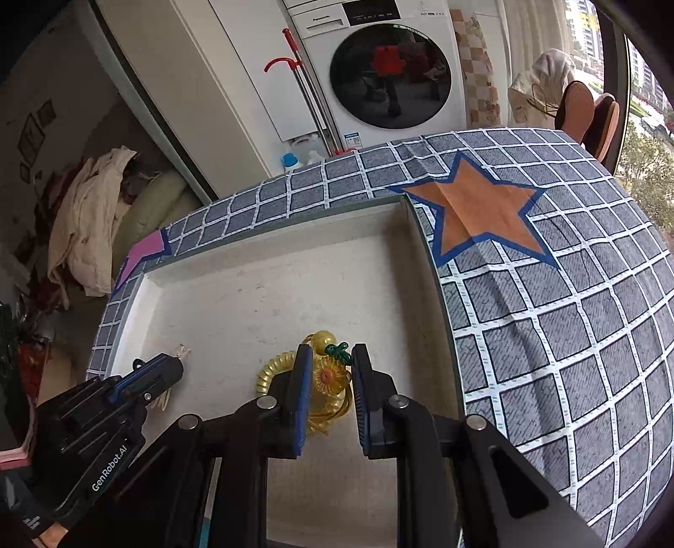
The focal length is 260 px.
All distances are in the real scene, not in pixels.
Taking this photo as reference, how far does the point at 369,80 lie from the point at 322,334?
3.458 ft

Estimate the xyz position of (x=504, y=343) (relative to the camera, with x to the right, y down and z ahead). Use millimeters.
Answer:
(103, 33, 125)

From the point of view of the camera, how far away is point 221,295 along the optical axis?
218mm

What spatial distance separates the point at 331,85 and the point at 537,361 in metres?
1.093

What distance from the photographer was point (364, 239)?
0.201m

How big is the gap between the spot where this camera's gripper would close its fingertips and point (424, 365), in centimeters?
5.3

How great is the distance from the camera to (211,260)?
0.745ft

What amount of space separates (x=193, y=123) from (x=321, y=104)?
46.1 centimetres

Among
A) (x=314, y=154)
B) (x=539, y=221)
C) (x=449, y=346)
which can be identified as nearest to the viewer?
(x=449, y=346)

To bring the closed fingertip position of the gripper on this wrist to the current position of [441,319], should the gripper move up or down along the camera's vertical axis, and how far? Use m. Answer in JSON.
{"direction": "up", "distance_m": 0.021}

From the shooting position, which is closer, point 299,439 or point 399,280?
point 299,439

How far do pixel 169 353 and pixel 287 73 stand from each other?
1100 millimetres

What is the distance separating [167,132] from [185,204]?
0.333 metres

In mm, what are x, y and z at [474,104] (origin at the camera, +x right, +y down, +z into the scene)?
(652, -829, 814)

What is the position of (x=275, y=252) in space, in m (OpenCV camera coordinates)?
(-0.046, -0.030, 0.217)

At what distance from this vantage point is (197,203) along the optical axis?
1035mm

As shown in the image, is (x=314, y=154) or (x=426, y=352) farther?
(x=314, y=154)

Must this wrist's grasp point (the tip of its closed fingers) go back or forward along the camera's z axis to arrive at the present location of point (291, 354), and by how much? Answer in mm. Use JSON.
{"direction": "forward", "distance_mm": 26}

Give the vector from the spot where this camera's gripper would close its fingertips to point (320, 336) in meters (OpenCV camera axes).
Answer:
(-0.006, -0.009, 0.018)

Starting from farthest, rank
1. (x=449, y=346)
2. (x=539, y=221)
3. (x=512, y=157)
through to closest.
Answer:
(x=512, y=157), (x=539, y=221), (x=449, y=346)

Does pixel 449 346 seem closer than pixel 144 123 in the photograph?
Yes

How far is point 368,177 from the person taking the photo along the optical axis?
0.252 metres

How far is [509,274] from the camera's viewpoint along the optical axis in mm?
146

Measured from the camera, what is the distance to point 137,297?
0.232 m

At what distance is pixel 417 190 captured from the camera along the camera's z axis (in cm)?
21.7

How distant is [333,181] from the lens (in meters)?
0.266

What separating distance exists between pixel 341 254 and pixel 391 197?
5.8 centimetres
